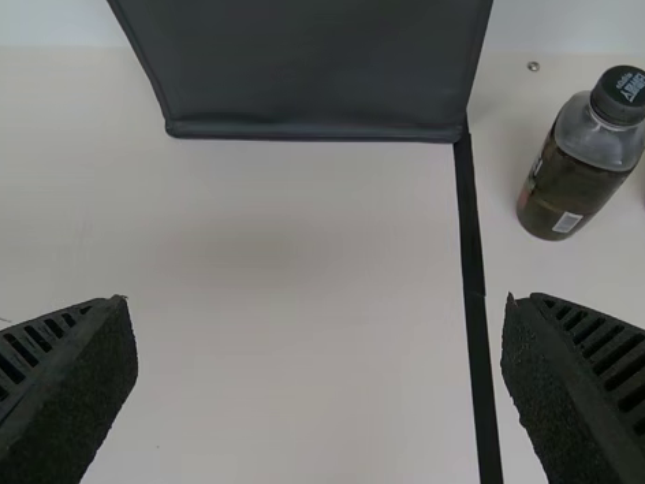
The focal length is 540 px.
The distance from the camera to the point at <328, 398> is 43 centimeters.
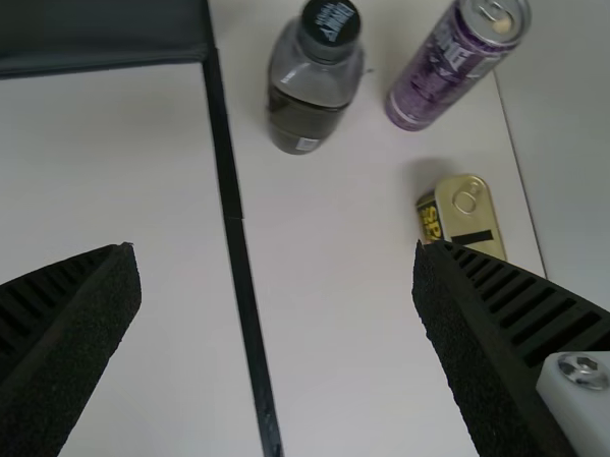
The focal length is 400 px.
The distance from the camera to the point at <36, 346> is 7 centimeters.
